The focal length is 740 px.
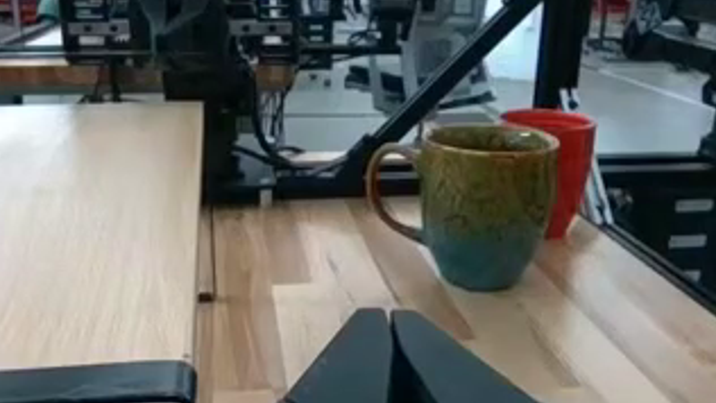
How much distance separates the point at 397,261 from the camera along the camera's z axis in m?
0.620

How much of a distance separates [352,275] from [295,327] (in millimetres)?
97

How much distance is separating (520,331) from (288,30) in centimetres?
29.6

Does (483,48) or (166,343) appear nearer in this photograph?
(166,343)

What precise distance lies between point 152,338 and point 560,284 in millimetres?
449

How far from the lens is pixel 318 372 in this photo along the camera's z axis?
0.264ft

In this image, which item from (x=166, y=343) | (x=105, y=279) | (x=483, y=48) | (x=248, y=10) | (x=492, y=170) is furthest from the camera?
(x=483, y=48)

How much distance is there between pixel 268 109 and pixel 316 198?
14.9 cm

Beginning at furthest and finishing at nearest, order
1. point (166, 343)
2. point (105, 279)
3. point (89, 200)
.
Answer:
1. point (89, 200)
2. point (105, 279)
3. point (166, 343)

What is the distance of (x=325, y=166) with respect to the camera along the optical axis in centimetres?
78.2

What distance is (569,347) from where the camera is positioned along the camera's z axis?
0.493m

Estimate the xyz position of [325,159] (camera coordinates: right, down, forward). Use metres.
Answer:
(-0.037, -0.046, 0.815)

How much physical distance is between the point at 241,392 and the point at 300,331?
0.083 metres

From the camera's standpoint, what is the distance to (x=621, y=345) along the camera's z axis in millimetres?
499

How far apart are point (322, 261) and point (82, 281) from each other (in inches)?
15.44

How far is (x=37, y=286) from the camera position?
22.6cm

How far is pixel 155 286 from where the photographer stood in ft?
0.751

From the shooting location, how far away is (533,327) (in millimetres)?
519

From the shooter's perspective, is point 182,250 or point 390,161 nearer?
point 182,250

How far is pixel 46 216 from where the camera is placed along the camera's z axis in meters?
0.284

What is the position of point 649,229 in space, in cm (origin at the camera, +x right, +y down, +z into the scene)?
(32.7, 3.2, 83.7)

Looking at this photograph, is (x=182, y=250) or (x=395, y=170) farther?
(x=395, y=170)

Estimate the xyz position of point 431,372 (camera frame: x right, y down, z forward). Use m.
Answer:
(0.008, 0.019, 0.081)
